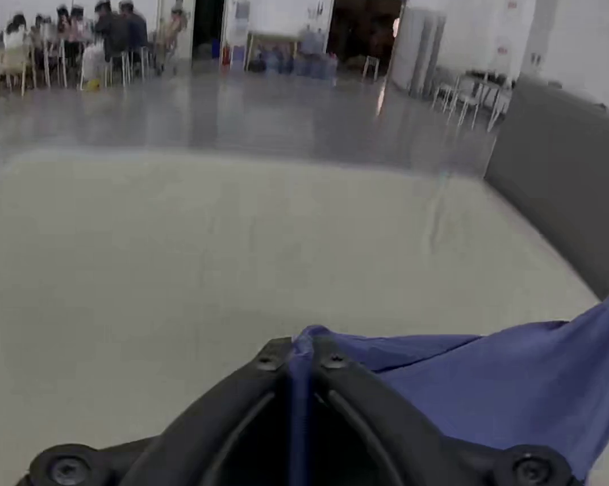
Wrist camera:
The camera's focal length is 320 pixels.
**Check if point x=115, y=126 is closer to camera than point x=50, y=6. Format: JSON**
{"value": true}

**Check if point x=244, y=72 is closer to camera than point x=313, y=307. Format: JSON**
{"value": false}

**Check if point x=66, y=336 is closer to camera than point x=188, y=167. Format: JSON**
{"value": true}

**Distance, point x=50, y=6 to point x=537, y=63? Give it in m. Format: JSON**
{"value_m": 10.85}

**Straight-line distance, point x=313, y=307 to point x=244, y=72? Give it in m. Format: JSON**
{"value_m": 5.80}

